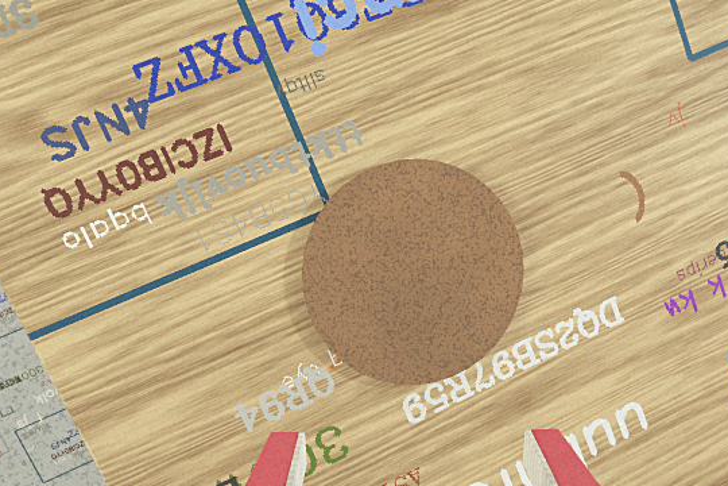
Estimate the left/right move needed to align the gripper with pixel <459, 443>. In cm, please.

2.6cm right

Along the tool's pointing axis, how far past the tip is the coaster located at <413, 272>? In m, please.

0.067m

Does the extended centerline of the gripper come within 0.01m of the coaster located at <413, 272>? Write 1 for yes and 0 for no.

0

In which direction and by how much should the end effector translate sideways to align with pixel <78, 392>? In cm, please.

13.0cm left

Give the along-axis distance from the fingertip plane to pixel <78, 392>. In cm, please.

4.1cm

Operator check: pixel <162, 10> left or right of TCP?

Left

